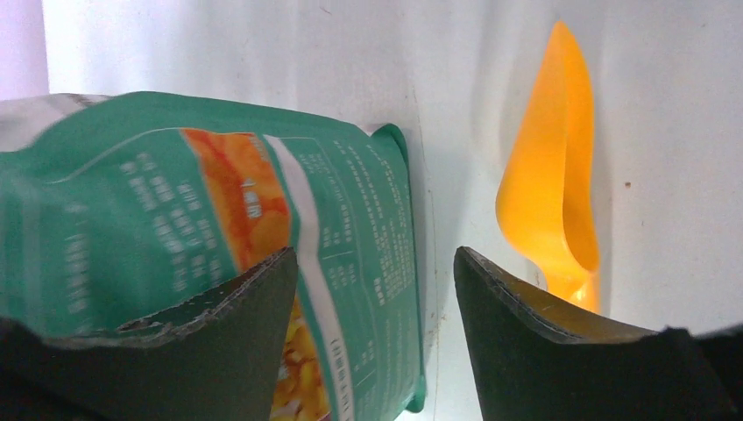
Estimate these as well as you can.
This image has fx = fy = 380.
How far should I advance the hand so its fingertips are level with the scoop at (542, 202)?
Answer:
Approximately 1.2 in.
How far must the fingertips go to be at the bag at (168, 186)?
Answer:
Approximately 3.0 in.
Does the end effector need a leftward or rightward shift to align with the scoop?
Answer:
Right.
